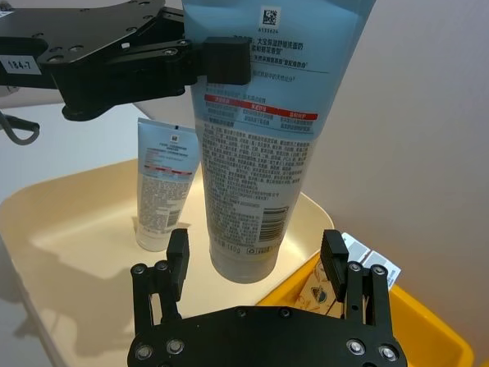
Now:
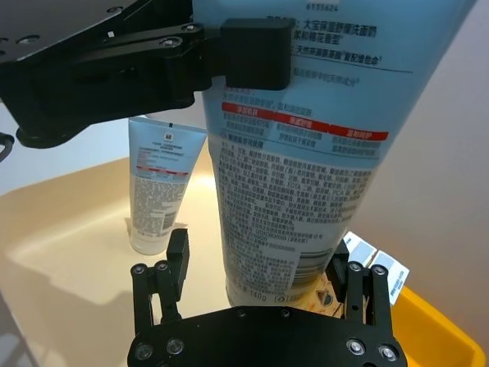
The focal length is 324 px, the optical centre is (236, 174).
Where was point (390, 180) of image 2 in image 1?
[383, 183]
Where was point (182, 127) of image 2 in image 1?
[187, 129]
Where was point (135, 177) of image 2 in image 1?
[143, 176]
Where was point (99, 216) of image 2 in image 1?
[108, 213]
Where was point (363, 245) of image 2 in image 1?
[357, 245]
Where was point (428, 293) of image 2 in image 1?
[421, 294]
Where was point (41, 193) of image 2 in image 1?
[56, 189]
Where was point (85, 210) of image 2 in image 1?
[96, 207]
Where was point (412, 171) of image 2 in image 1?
[404, 175]
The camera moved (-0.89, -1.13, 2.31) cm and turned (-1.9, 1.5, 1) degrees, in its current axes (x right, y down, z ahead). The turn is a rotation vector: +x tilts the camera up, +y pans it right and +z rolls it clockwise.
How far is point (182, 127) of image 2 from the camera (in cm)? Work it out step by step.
Same point in image 1: (187, 129)
Lens distortion: small
With the camera's turn undone = (187, 129) rotated by (1.9, -1.5, -1) degrees = (177, 119)
Disparity in y = 119 - 127 = -8 px, too small to triangulate
Estimated depth: about 31.3 cm
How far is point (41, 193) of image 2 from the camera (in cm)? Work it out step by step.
Same point in image 1: (56, 189)
Lens distortion: small
With the camera's turn undone = (56, 189) rotated by (1.9, -1.5, -1) degrees = (45, 182)
Disparity in y = 182 - 193 = -11 px
Pixels from centre = 182 - 174 = 8 px
Depth = (focal length * move down - pixels from centre * move ahead) / disparity = (324 * (-1.13) - 8 * 2.31) / (-11) = (-366.12 - 18.48) / (-11) = -384.6 / (-11) = 35.0 cm
